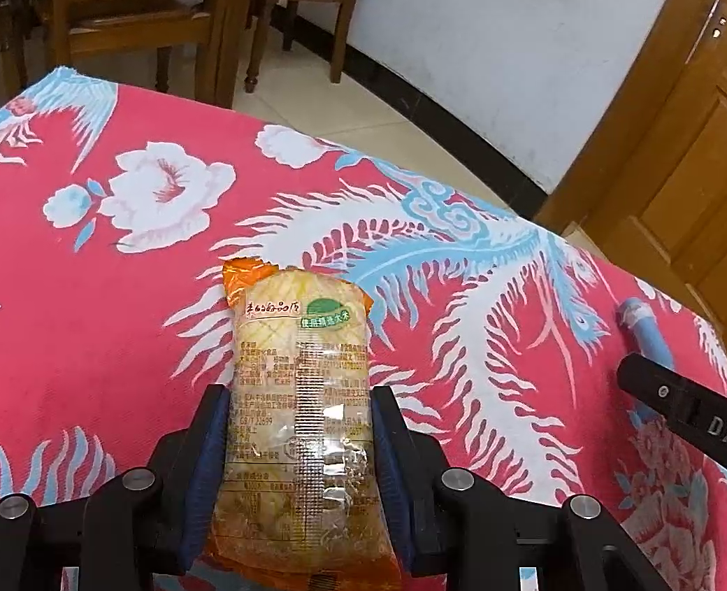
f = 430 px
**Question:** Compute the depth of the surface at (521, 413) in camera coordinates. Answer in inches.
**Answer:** Roughly 6.5 inches.

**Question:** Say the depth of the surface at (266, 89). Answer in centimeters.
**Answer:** Roughly 137.7 centimeters.

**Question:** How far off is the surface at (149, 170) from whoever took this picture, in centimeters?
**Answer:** Roughly 17.7 centimeters.

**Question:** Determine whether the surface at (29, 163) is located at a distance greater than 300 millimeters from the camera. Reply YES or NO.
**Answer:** NO.

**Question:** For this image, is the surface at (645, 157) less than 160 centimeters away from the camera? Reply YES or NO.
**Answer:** YES.

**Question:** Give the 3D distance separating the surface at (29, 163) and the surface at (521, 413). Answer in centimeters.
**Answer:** Roughly 25.0 centimeters.

